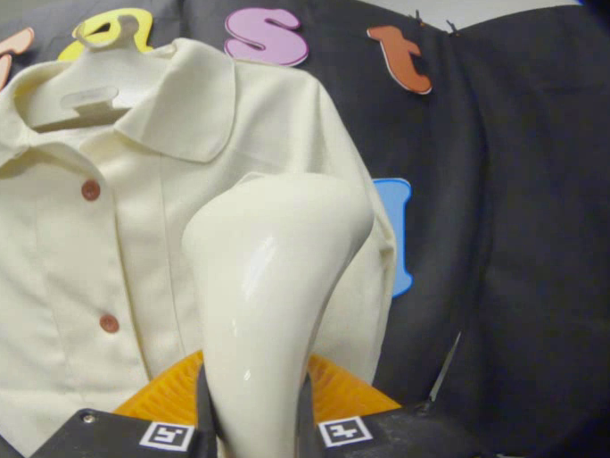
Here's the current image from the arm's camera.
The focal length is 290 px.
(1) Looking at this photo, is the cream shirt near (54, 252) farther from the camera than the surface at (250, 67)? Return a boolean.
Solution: false
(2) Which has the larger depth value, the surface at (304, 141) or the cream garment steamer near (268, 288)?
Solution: the surface at (304, 141)
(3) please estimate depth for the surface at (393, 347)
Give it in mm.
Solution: around 616 mm
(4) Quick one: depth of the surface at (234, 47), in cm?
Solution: around 49.7 cm
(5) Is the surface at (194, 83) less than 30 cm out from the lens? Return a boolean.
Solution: true
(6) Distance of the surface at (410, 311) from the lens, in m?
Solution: around 0.623 m
